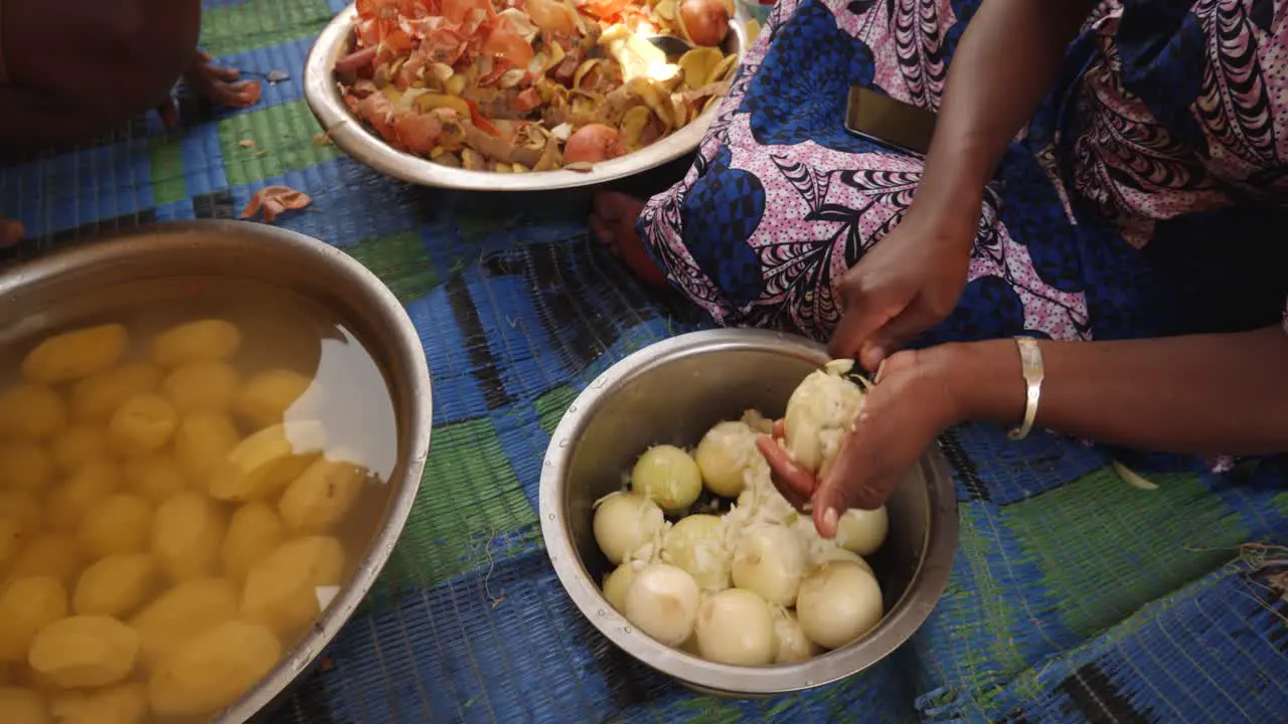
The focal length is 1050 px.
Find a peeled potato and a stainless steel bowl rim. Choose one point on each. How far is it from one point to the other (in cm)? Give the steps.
Peeled potato: at (212, 669), depth ≈ 68.1 cm
Stainless steel bowl rim: at (708, 669), depth ≈ 67.0 cm
Difference in the image plane ≈ 32.2 cm
Depth difference = 68.1 - 67.0 = 1.1 cm
Straight-line distance = √(difference in the image plane² + depth difference²) = √(32.2² + 1.1²) = 32.2 cm
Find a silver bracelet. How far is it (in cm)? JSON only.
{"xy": [1029, 384], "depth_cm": 66.9}
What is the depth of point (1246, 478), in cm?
89.7
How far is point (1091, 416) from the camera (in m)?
0.673
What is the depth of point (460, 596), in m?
0.843
